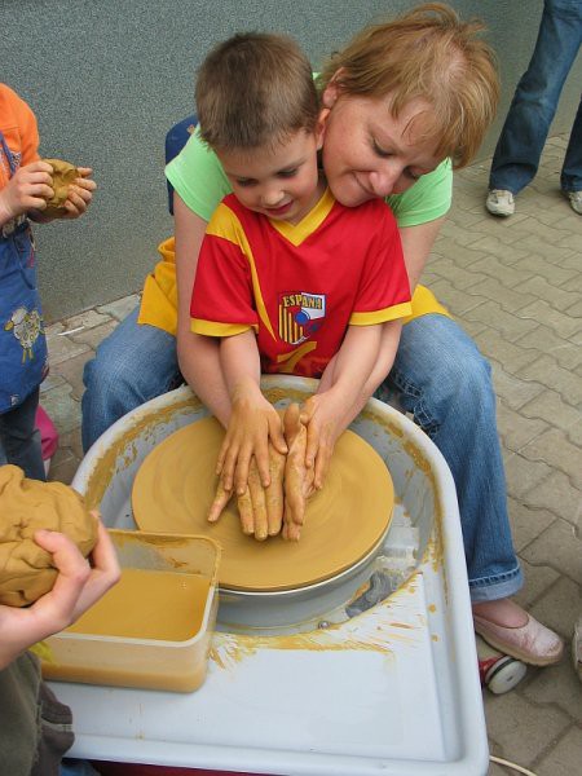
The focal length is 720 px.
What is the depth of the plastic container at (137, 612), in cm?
103.7
